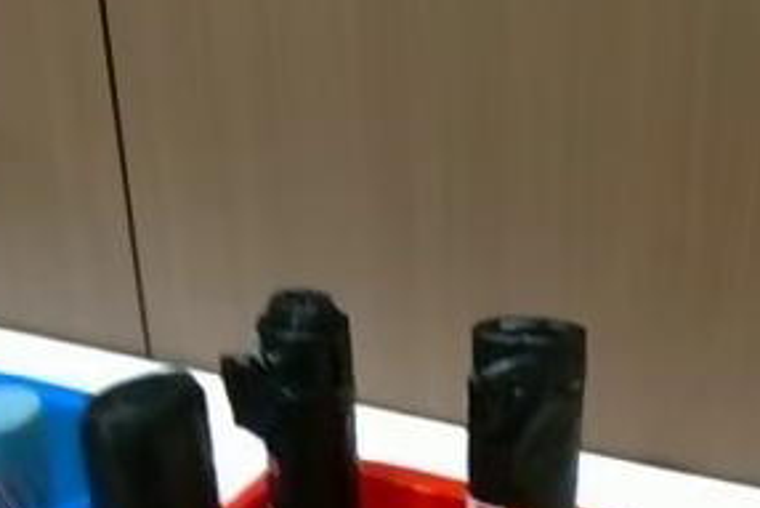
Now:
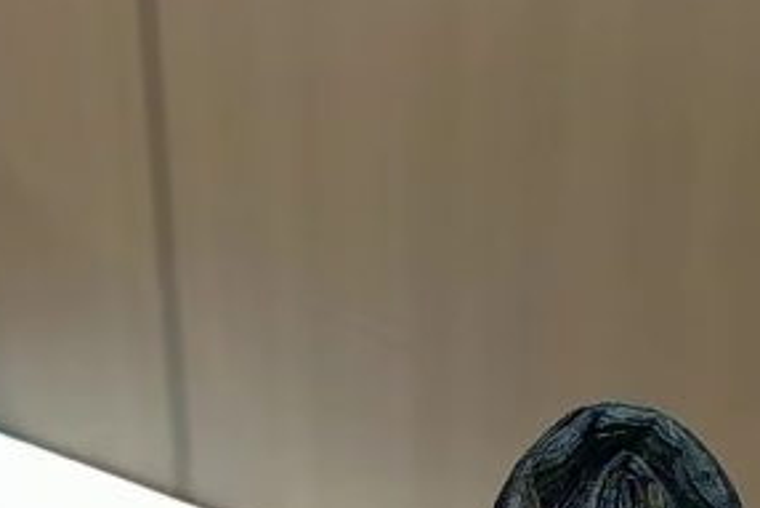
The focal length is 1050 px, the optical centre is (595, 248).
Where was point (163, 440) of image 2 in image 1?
[127, 310]
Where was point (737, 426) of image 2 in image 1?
[683, 207]
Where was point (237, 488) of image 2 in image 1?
[203, 341]
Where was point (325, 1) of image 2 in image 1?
out of view
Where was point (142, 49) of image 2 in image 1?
out of view
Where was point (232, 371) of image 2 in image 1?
[193, 221]
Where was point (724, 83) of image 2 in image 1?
out of view
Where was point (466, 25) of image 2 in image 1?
out of view
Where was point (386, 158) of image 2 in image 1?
out of view
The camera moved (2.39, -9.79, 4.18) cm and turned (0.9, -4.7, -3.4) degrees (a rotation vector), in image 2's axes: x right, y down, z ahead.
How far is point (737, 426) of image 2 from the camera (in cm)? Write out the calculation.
In image 1: (683, 207)
Lens distortion: small
Without the rotation = (683, 207) rotated by (-0.9, 4.7, 3.4) degrees = (772, 231)
Shift in y = 231 − 426 = -195 px
Pixels from centre = 231 − 248 = -17 px
Depth = (focal length × move down − pixels from centre × move ahead) ÷ shift = (1050 × (-9.79) − (-17) × 4.18) ÷ (-195) = (-10279.5 − (-71.06)) ÷ (-195) = -10208.44 ÷ (-195) = 52.4 cm
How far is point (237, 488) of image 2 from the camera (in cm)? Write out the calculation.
In image 1: (203, 341)
Lens distortion: small
Without the rotation = (203, 341) rotated by (-0.9, 4.7, 3.4) degrees = (293, 335)
Shift in y = 335 − 488 = -153 px
Pixels from centre = 335 − 248 = 87 px
Depth = (focal length × move down − pixels from centre × move ahead) ÷ shift = (1050 × (-9.79) − 87 × 4.18) ÷ (-153) = (-10279.5 − 363.66) ÷ (-153) = -10643.16 ÷ (-153) = 69.6 cm
